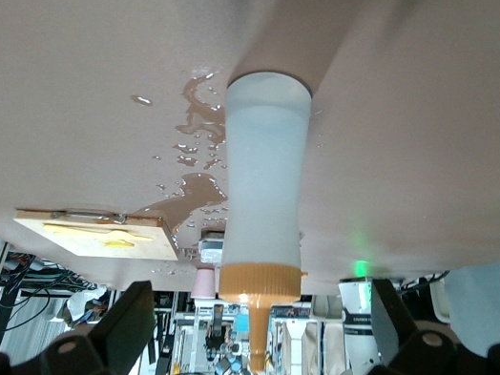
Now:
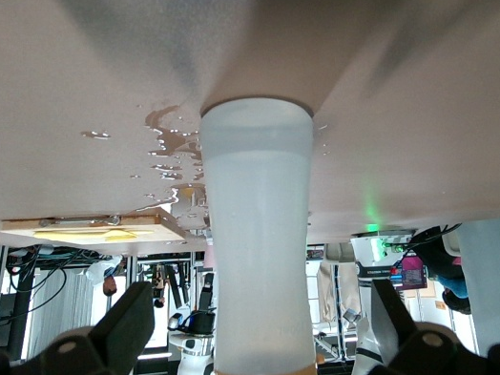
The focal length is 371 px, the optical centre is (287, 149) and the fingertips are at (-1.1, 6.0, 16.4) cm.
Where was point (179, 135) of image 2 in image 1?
[206, 108]
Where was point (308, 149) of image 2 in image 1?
[307, 117]
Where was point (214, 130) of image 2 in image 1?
[238, 95]
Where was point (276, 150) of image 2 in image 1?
[283, 109]
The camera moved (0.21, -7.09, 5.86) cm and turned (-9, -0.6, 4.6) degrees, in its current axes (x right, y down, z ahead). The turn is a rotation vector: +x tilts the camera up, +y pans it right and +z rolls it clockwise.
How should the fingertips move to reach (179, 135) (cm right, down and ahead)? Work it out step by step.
Same point in image 1: (206, 108)
Lens distortion: small
Corrected for the turn = (206, 108) rotated by (9, 0.6, -4.6) degrees = (202, 54)
Shift in y = 54 - 135 = -81 px
Pixels from centre = 54 - 149 = -95 px
Depth = (focal length * move down - pixels from centre * move ahead) / shift = (371 * (-7.09) - (-95) * 5.86) / (-81) = (-2630.39 - (-556.7)) / (-81) = -2073.69 / (-81) = 25.6 cm
Right of the camera = (x - centre x) * depth / focal length = (179 - 287) * 25.6 / 371 = -7.5 cm
Down from the camera = (y - centre y) * depth / focal length = (135 - 149) * 25.6 / 371 = -1.0 cm
From the fingertips = (right, down, depth) - fingertips = (-7.5, -1.0, 25.6) - (-1.1, 6.0, 16.4) = (-6.4, -7.0, 9.2) cm
Between the fingers? no
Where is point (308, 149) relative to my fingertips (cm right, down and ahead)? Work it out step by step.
Same point in image 1: (307, 117)
Lens distortion: small
Corrected for the turn = (307, 117) rotated by (9, 0.6, -4.6) degrees = (306, 55)
Shift in y = 55 - 149 = -94 px
Pixels from centre = 55 - 149 = -94 px
Depth = (focal length * move down - pixels from centre * move ahead) / shift = (371 * (-7.09) - (-94) * 5.86) / (-94) = (-2630.39 - (-550.84)) / (-94) = -2079.55 / (-94) = 22.1 cm
Right of the camera = (x - centre x) * depth / focal length = (308 - 287) * 22.1 / 371 = 1.3 cm
Down from the camera = (y - centre y) * depth / focal length = (149 - 149) * 22.1 / 371 = 0.0 cm
From the fingertips = (right, down, depth) - fingertips = (1.3, 0.0, 22.1) - (-1.1, 6.0, 16.4) = (2.4, -6.0, 5.7) cm
Between the fingers? no
